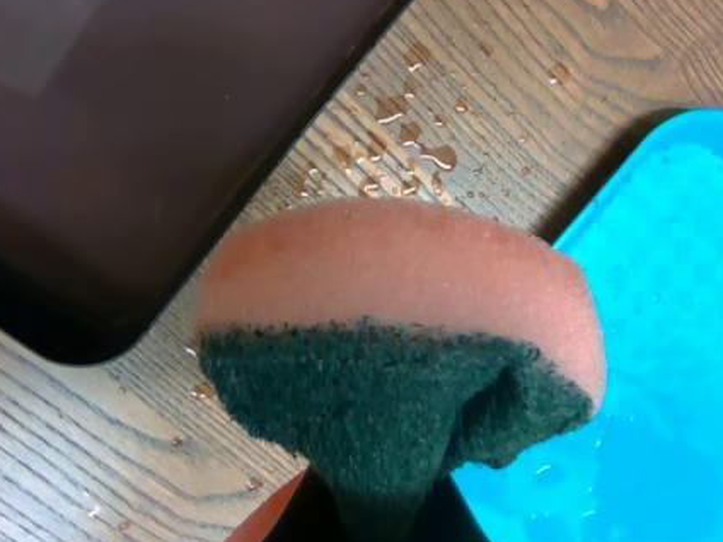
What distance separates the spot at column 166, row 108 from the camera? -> 227 mm
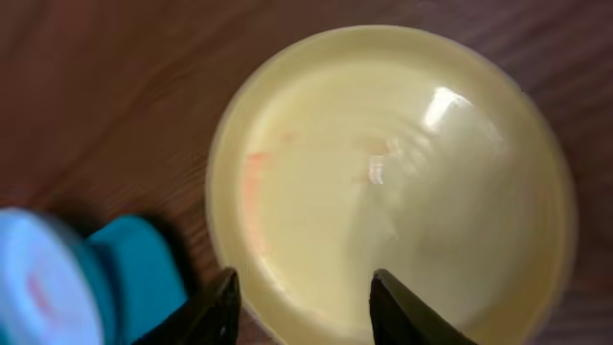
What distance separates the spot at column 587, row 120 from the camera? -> 130 mm
